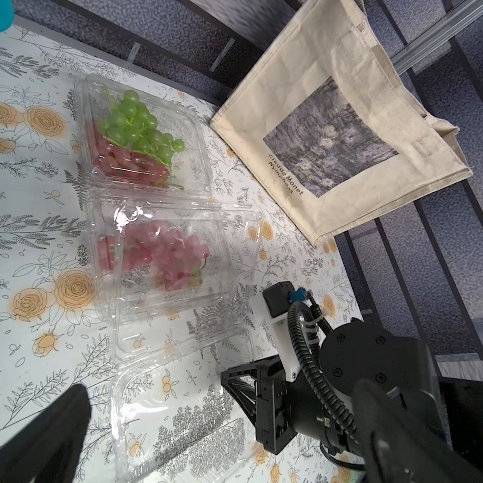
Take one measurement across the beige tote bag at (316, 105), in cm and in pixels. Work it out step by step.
Physical span ≈ 34.5 cm
Edges: (269, 47), (398, 207)
Span in pixels = √((398 − 269)² + (207 − 47)²) = 206 px
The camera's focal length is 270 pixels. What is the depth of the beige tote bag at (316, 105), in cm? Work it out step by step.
Depth = focal length × physical span ÷ span in pixels = 270 × 34.5 ÷ 206 = 45.2 cm
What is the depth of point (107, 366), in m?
0.28
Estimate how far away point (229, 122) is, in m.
0.54
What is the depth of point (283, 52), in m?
0.42
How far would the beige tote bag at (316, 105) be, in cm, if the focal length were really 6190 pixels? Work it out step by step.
Depth = focal length × physical span ÷ span in pixels = 6190 × 34.5 ÷ 206 = 1036.7 cm
